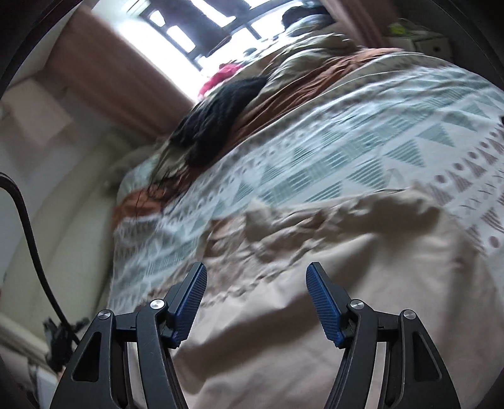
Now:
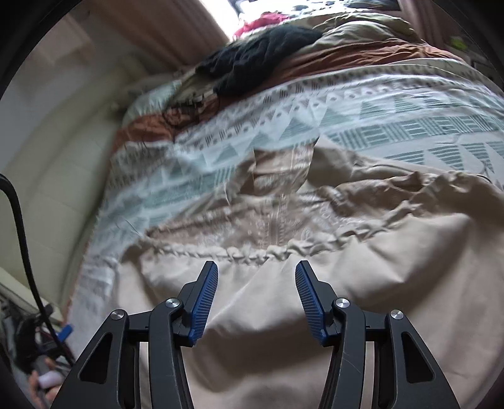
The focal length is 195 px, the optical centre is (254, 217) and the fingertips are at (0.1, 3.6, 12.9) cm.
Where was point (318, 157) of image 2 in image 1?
[248, 219]
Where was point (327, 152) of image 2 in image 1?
[252, 214]
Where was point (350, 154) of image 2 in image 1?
[271, 210]
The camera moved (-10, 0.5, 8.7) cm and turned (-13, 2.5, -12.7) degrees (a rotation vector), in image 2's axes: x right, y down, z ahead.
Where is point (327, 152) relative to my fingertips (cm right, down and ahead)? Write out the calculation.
In image 1: (252, 214)
Lens distortion: too large to triangulate
Depth ≈ 23.1 cm
Right of the camera ≈ 9.5 cm
Down from the camera ≈ -8.5 cm
Offset = (right, down, depth) − fingertips = (9.5, -8.5, 23.1) − (0.1, 3.6, 12.9) = (9.4, -12.1, 10.2) cm
Would closing now pinch that exact spot? no
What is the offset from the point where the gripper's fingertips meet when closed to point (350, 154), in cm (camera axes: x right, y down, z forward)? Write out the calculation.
In image 1: (271, 210)
Lens distortion: too large to triangulate
Depth ≈ 22.3 cm
Right of the camera ≈ 12.5 cm
Down from the camera ≈ -8.3 cm
Offset = (right, down, depth) − fingertips = (12.5, -8.3, 22.3) − (0.1, 3.6, 12.9) = (12.4, -11.9, 9.4) cm
Would closing now pinch that exact spot? no
